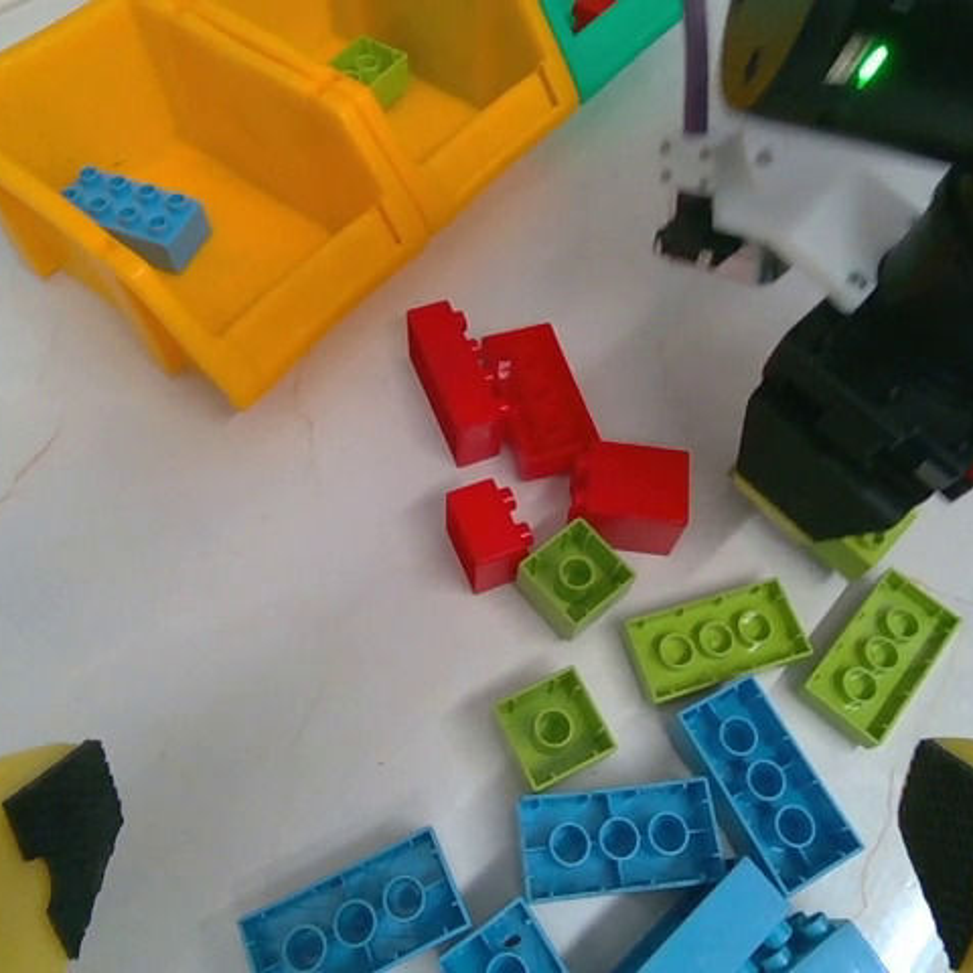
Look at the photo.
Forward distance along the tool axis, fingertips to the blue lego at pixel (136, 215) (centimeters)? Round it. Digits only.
32
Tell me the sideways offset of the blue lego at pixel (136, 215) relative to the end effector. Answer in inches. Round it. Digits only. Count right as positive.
-7
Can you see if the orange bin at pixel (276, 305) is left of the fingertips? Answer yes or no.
Yes
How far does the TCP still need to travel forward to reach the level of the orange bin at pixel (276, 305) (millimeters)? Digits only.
253
